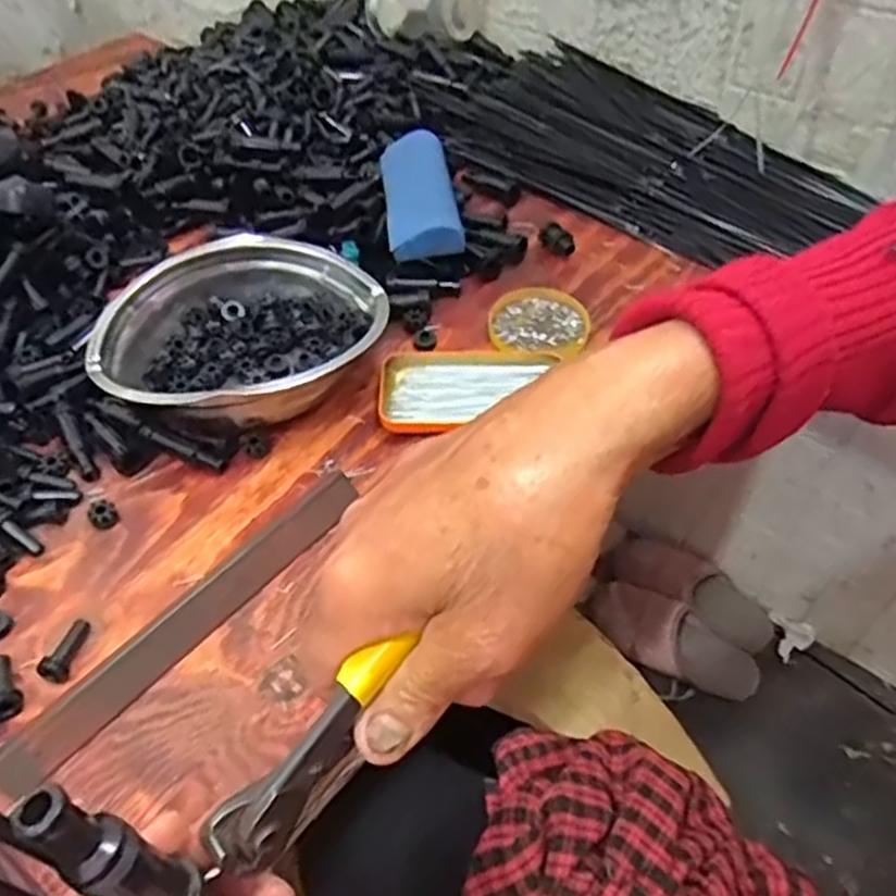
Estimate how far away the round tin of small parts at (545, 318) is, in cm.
66.0
